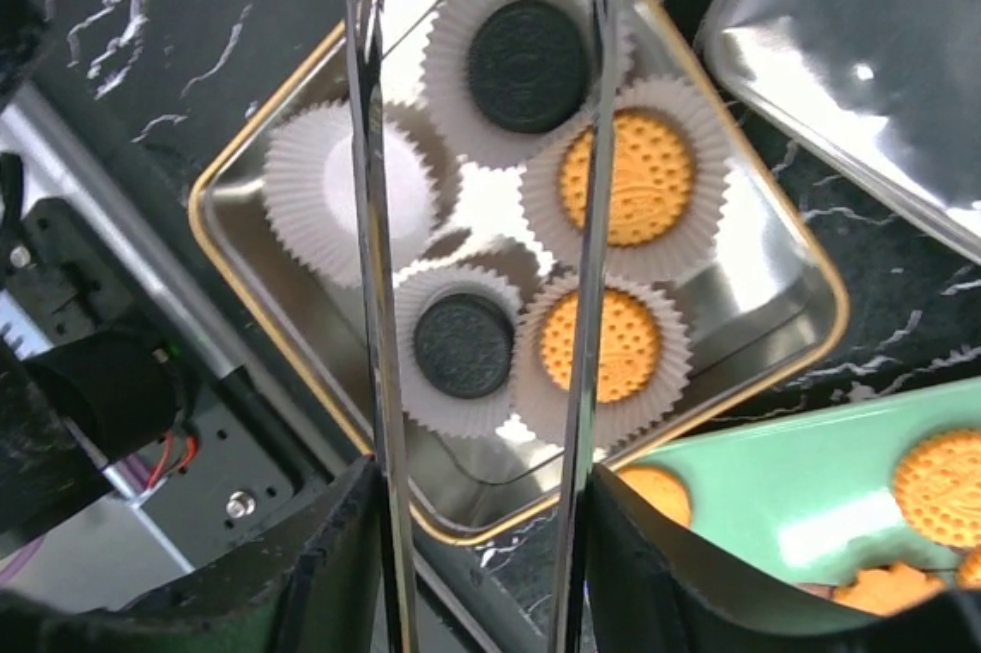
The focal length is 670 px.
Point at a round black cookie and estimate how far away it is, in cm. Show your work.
Position in the image: (527, 53)
Edges: (467, 65), (587, 65)
Apparent size = 587 - 467 = 120 px
True size ≈ 4.5 cm
Distance = focal length * true size / apparent size = 670 * 4.5 / 120 = 25.1 cm
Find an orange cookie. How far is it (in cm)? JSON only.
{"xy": [961, 487], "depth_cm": 25.6}
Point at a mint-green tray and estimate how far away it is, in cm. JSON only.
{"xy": [789, 494], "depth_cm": 28.7}
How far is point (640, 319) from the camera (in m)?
0.264
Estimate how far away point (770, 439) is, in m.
0.282
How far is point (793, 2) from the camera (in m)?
0.230
